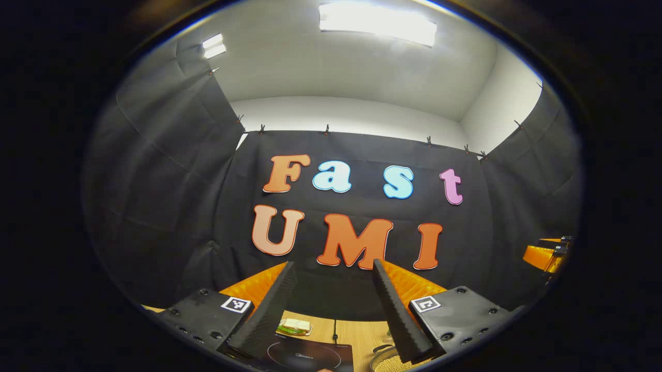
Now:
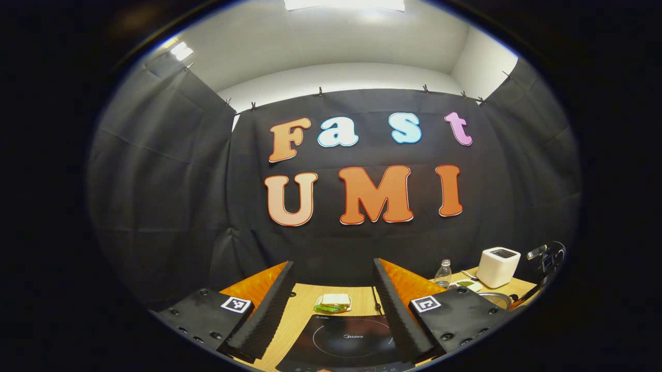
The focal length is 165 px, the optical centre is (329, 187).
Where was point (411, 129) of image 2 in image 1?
[403, 185]
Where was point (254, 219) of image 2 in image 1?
[236, 238]
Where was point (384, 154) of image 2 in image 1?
[372, 206]
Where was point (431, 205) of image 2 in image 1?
[407, 259]
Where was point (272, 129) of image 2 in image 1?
[273, 158]
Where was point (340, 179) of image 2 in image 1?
[324, 222]
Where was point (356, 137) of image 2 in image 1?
[348, 185]
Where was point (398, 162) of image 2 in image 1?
[383, 216]
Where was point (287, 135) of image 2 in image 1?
[286, 168]
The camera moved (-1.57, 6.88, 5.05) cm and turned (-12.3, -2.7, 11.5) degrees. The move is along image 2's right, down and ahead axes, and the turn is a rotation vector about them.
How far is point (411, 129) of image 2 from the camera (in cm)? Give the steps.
Same point in image 1: (403, 185)
Lens distortion: too large to triangulate
Depth by eye ≈ 80.3 cm
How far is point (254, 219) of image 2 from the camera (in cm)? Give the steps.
Same point in image 1: (236, 238)
Lens distortion: too large to triangulate
Depth by eye ≈ 95.5 cm
